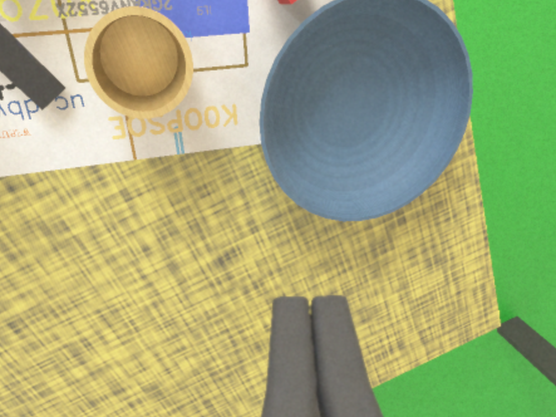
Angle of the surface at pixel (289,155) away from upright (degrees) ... 50°
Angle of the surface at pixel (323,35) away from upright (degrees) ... 52°
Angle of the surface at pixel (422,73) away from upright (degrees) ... 52°
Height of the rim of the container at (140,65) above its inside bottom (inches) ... 2 in
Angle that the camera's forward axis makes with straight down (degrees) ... 27°
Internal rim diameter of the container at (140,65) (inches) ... 2 in
